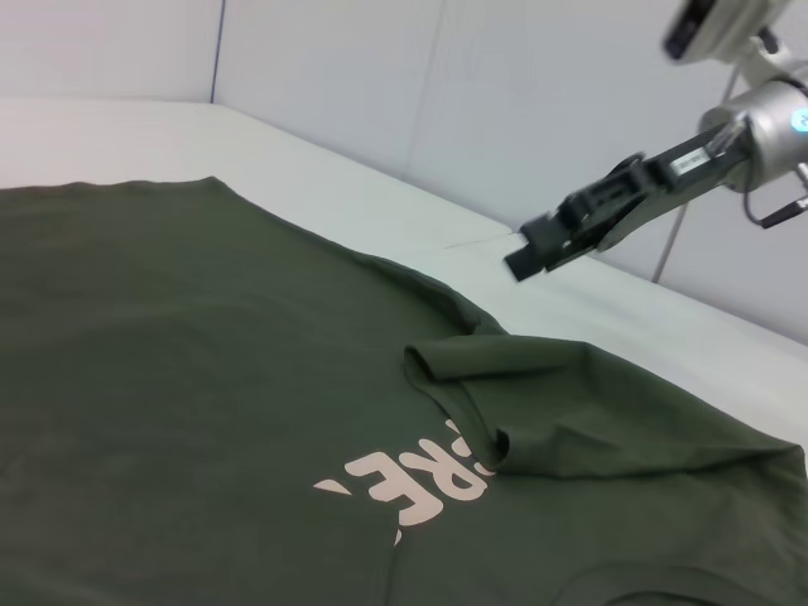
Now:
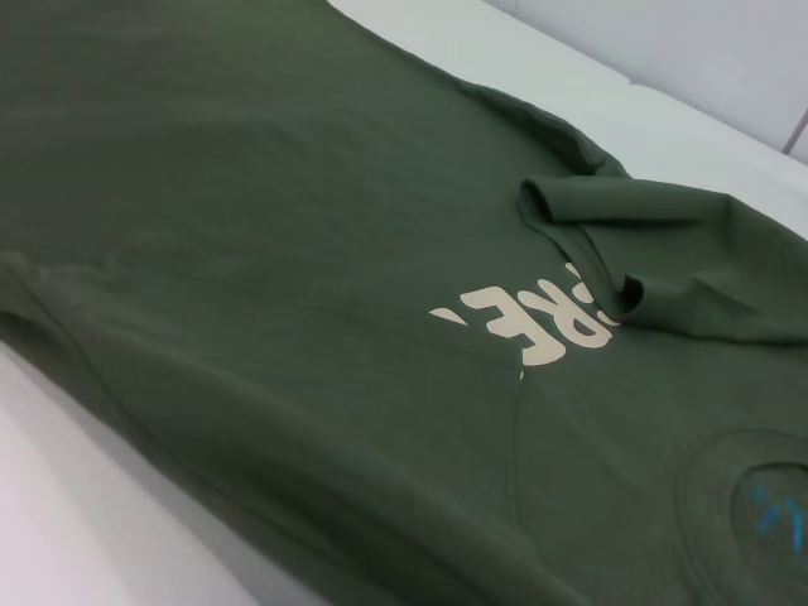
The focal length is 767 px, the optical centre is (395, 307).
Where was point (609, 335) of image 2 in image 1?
[484, 485]
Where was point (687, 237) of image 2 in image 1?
[557, 382]
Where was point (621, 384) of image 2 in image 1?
[493, 533]
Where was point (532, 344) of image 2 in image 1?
[411, 503]
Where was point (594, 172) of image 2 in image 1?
[472, 330]
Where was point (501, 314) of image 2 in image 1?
[383, 479]
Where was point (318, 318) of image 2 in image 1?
[210, 505]
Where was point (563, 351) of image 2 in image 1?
[441, 507]
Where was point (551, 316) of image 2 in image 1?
[430, 473]
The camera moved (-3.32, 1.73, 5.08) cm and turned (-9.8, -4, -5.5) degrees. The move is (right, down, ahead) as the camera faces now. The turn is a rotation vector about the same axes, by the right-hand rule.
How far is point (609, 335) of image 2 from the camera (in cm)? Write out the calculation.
In image 1: (484, 485)
Lens distortion: small
With the camera's turn undone = (484, 485) rotated by (9.8, 4, 5.5) degrees = (525, 362)
Parallax in x = 525 - 609 = -84 px
Pixels from centre = 525 - 395 = 130 px
Depth = (focal length × move right - pixels from centre × move ahead) / parallax = (767 × (-3.32) - 130 × 5.08) / (-84) = (-2546.44 - 660.4) / (-84) = -3206.84 / (-84) = 38.2 cm
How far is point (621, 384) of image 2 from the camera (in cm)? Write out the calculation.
In image 1: (493, 533)
Lens distortion: small
With the camera's turn undone = (493, 533) rotated by (9.8, 4, 5.5) degrees = (528, 408)
Parallax in x = 528 - 621 = -93 px
Pixels from centre = 528 - 395 = 133 px
Depth = (focal length × move right - pixels from centre × move ahead) / parallax = (767 × (-3.32) - 133 × 5.08) / (-93) = (-2546.44 - 675.64) / (-93) = -3222.08 / (-93) = 34.6 cm
